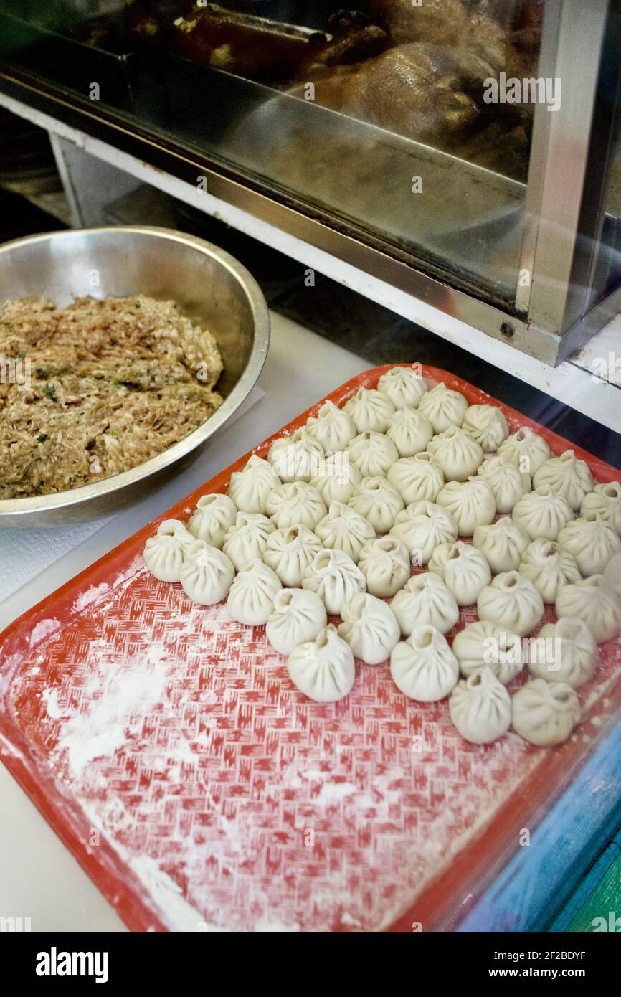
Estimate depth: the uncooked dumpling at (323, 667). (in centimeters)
64.6

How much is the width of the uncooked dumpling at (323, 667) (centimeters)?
3.9

